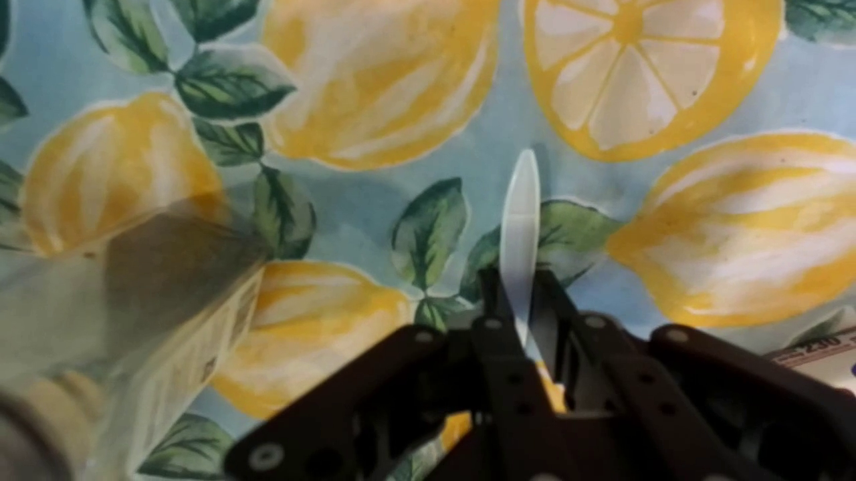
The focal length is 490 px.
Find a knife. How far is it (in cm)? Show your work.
Pixel: (521, 234)
Edges: (499, 245), (537, 248)
Size in the image = sqrt((537 - 499)^2 + (248 - 245)^2) = 38 px
Actual size: about 1.2 cm
Distance from the camera = focal length * actual size / size in the image = 490 * 1.2 / 38 = 15.5 cm
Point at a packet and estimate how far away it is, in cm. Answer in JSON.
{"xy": [829, 357], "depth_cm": 16.3}
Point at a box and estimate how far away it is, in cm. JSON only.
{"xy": [184, 361], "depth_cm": 12.6}
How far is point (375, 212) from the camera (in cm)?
16.6
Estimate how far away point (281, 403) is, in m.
0.192
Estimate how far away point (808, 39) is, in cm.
14.2
